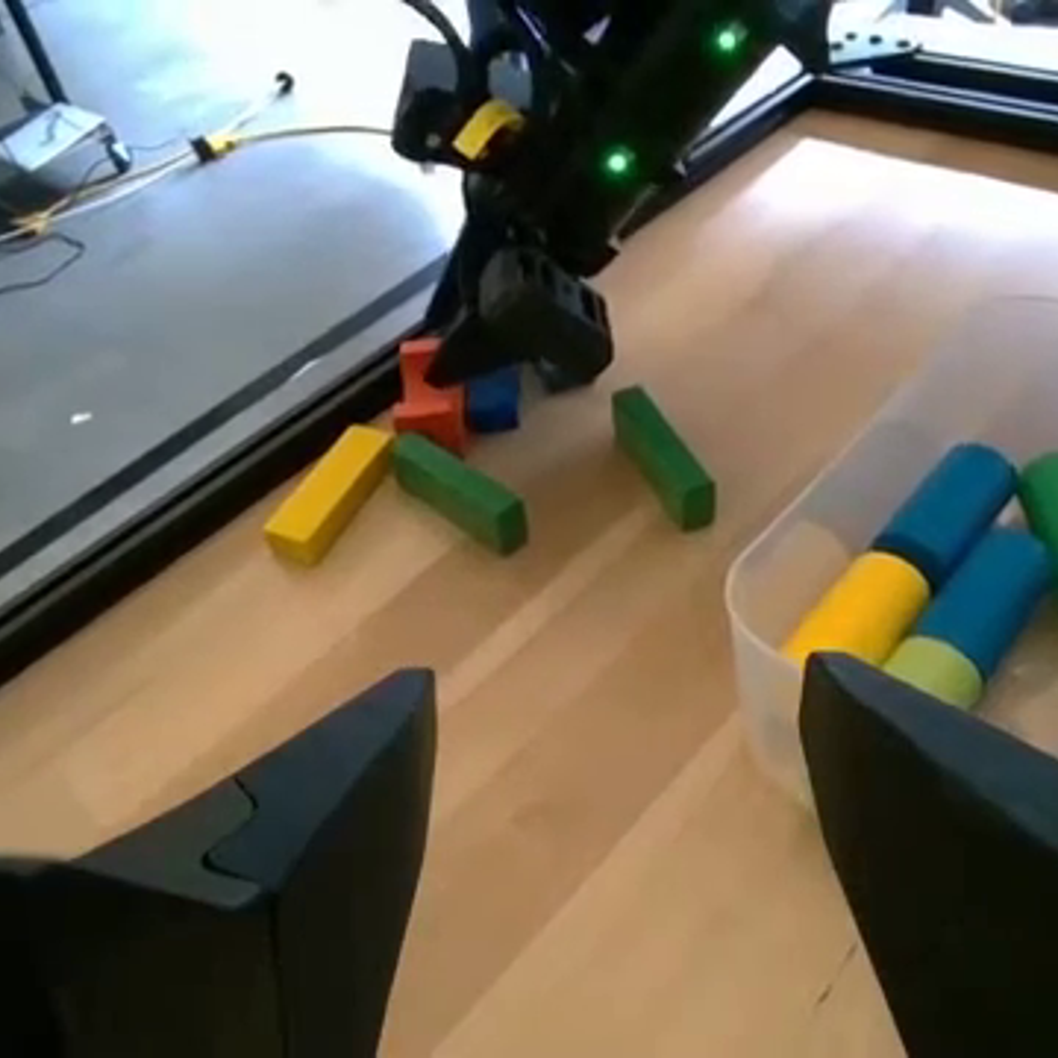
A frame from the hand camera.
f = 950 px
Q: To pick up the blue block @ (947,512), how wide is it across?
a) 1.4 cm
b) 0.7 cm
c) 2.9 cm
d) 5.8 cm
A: c)
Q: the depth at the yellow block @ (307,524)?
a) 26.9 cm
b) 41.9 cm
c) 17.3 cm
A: b)
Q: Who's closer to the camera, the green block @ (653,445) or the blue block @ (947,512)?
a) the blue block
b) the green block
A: a)
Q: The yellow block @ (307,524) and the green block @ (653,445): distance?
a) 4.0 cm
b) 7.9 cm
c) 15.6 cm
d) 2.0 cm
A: c)
